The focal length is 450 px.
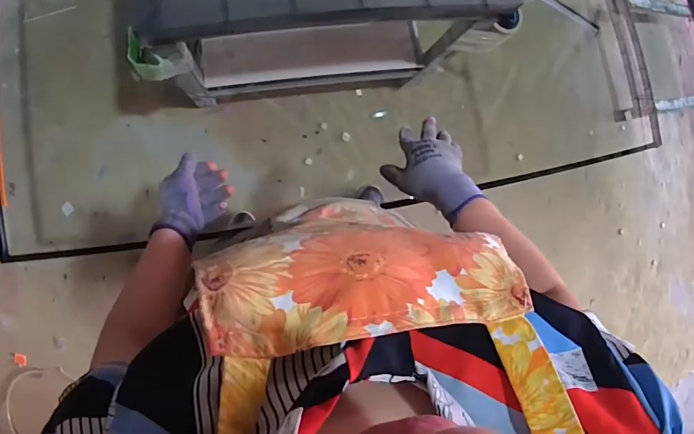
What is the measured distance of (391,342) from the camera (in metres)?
0.23

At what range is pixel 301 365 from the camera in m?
0.24

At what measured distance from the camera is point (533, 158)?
4.672 feet

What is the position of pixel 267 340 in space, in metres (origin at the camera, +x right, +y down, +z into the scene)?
(-0.040, 0.066, 0.229)

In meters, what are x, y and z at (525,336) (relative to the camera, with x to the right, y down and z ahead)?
(0.103, 0.067, 0.232)

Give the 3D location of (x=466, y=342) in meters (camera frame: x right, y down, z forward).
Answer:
(0.070, 0.070, 0.241)

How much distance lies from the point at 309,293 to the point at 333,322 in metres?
0.03

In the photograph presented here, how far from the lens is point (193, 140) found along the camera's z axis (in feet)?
4.26

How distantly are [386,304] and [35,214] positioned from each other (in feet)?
4.67

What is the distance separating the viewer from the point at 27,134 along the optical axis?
3.861ft

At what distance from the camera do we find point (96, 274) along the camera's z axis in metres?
1.29

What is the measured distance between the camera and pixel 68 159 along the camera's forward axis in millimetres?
1223

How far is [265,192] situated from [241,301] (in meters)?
1.10

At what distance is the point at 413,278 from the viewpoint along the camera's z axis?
0.842ft

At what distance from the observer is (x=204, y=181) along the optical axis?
0.61 m
